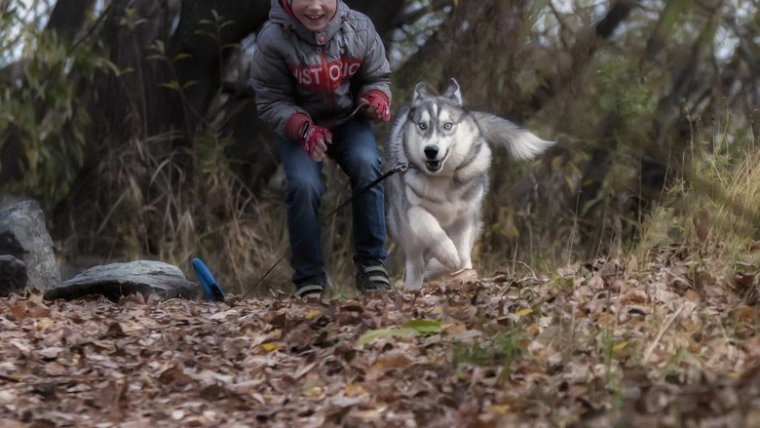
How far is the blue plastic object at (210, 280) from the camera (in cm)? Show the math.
Endpoints: (198, 257), (215, 301)
Physical size ≈ 27.5 cm
Size in pixels = √((215 − 198)² + (301 − 257)²) = 47 px
Focal length ≈ 2660 px
Distance from the camera = focal length × physical size ÷ size in pixels = 2660 × 27.5 ÷ 47 = 1556.4 cm
